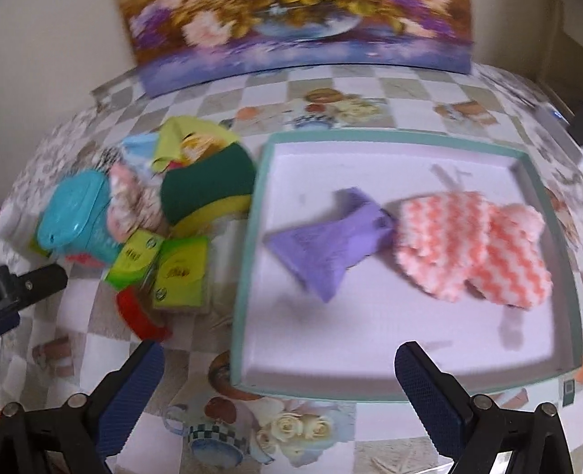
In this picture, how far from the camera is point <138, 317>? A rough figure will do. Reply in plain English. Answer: The range from the camera to point <138, 317> is 0.17 m.
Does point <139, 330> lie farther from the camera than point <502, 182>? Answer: nope
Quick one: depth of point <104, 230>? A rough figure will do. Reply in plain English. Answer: Point <104, 230> is at a depth of 0.22 m.
